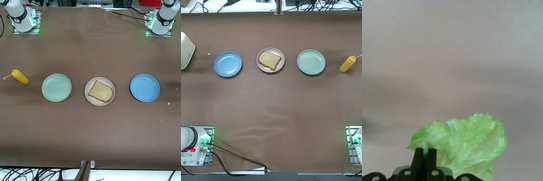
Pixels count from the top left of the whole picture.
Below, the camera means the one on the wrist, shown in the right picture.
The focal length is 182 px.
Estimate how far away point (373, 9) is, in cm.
30.3
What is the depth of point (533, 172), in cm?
44.1
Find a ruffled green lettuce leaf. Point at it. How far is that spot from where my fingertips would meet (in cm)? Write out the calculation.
Where the fingertips would meet: at (427, 159), depth ≈ 16.4 cm
Ruffled green lettuce leaf: at (470, 139), depth ≈ 14.9 cm
Ahead = object depth - fingertip depth = 14.9 - 16.4 = -1.5 cm
Right of the fingertips ≈ 3.7 cm
Down from the fingertips ≈ -2.2 cm
Total distance = √(ahead² + right² + down²) = √((-1.5)² + 3.7² + (-2.2)²) = 4.6 cm
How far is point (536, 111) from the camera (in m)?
0.382
